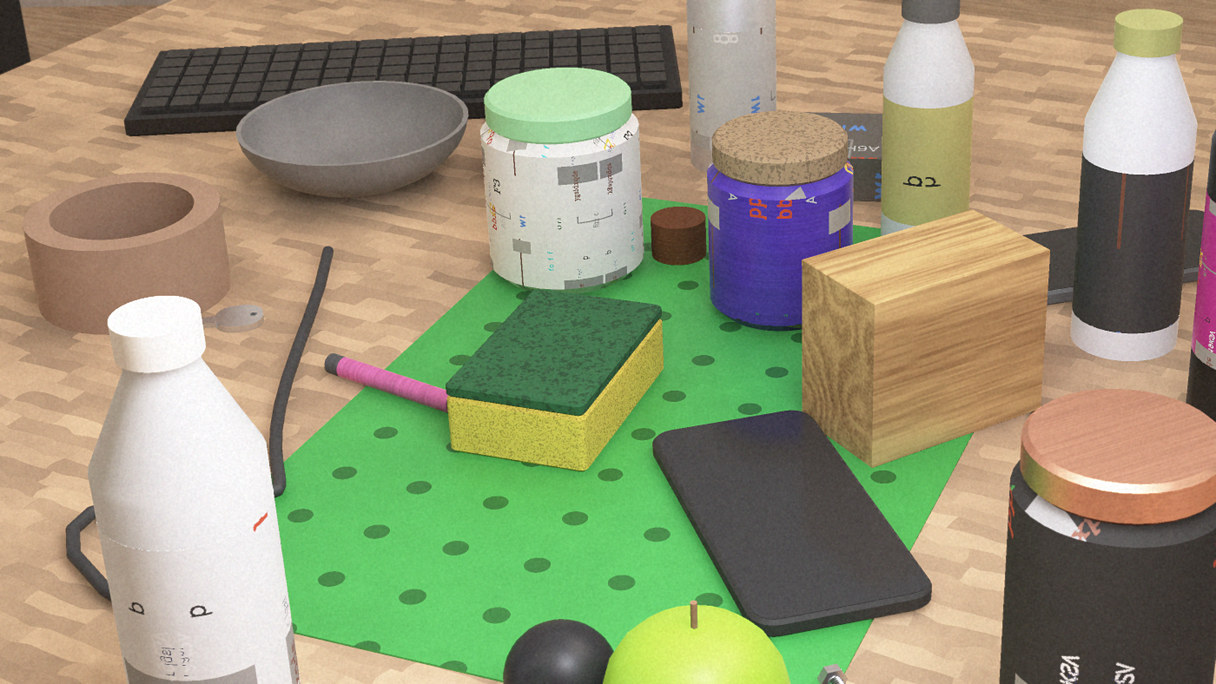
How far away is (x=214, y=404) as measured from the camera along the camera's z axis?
671 mm

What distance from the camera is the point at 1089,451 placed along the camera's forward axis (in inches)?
25.29

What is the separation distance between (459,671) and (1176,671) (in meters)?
0.273

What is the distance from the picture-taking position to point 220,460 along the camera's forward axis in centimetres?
66.8

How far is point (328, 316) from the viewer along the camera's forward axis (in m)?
1.060

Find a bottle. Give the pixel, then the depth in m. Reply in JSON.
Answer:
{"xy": [187, 513], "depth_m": 0.665}

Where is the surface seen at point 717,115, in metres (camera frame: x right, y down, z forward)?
(0.064, -0.133, 1.187)

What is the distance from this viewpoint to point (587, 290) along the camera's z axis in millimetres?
1067

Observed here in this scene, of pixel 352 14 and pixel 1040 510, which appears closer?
pixel 1040 510

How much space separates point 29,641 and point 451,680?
6.93 inches

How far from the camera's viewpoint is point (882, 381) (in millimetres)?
881

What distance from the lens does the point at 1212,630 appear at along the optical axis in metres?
0.659

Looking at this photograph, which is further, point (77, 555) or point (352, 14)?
point (352, 14)

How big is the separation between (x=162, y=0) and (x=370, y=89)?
2.412 m

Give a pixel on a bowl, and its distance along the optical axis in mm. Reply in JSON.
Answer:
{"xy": [353, 136], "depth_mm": 1264}

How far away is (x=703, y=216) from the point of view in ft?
3.597

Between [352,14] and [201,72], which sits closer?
[201,72]

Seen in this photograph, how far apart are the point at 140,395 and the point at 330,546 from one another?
0.215 meters

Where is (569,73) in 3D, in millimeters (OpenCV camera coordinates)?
(-21, -143, 1078)
